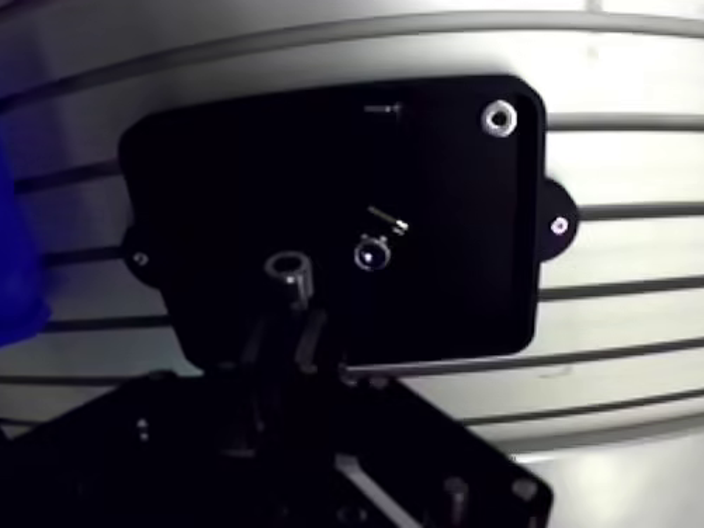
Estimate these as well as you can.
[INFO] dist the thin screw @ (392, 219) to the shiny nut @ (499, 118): 7.1 cm
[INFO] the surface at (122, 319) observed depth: 32.2 cm
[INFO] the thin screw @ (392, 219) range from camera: 26.0 cm
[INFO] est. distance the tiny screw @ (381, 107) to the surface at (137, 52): 12.3 cm
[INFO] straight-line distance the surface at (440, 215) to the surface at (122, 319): 20.8 cm
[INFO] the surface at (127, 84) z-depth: 24.3 cm
